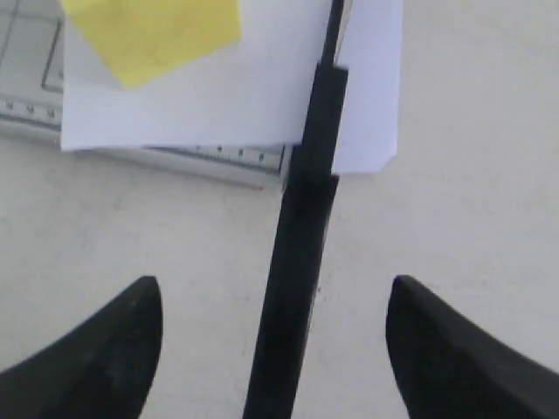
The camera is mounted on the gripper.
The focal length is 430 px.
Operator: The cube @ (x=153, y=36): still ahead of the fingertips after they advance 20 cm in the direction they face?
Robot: no
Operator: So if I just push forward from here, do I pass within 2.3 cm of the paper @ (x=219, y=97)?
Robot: no
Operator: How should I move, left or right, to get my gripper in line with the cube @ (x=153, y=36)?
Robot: left
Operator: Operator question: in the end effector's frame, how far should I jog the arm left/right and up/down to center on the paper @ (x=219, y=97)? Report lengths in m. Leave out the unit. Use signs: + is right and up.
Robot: [-0.026, 0.042]
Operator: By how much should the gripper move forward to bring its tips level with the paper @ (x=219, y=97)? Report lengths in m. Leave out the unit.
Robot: 0.106
